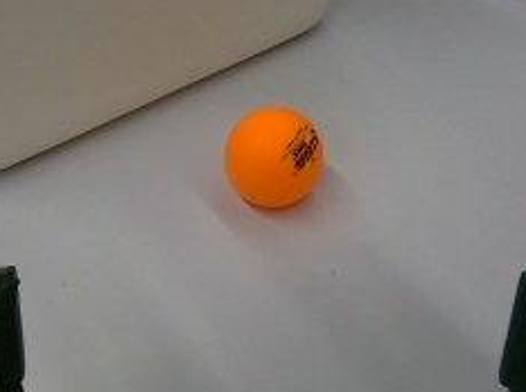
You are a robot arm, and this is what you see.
### From this photo, how wide is the ball? (Unit: metres) A rough figure will do.
0.04 metres

### How far away from the viewer does the ball sit? (Unit: metres) A rough figure will do.
0.19 metres

